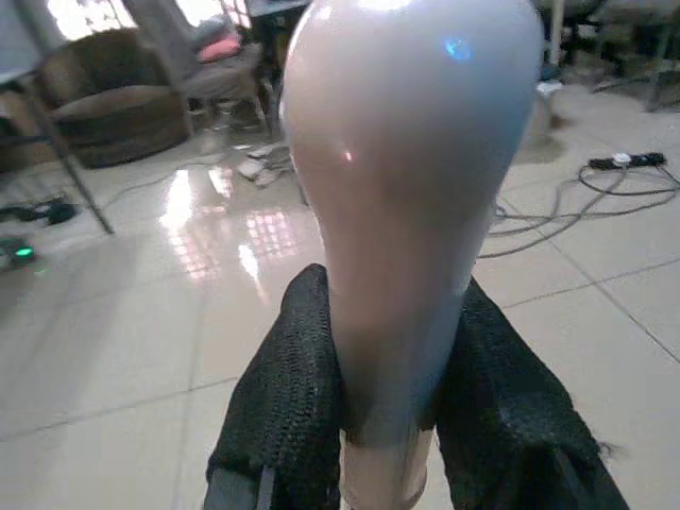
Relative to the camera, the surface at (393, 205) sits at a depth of 0.07 meters.
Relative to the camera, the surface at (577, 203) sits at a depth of 1.30 meters.
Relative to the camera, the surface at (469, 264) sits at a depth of 0.06 meters.
